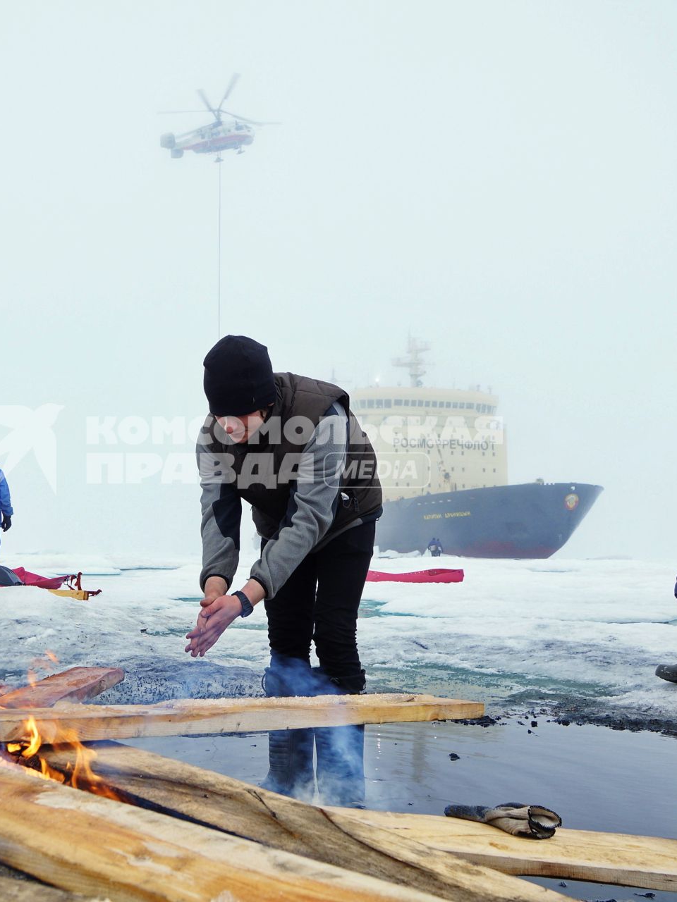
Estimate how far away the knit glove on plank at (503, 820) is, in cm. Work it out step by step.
Endpoints: (444, 810), (561, 825)
True size ~ 27.7 cm
Size in the image = sqrt((561 - 444)**2 + (825 - 810)**2) = 118 px
Focal length ~ 780 px
Depth = focal length * true size / size in the image = 780 * 27.7 / 118 = 183.1 cm
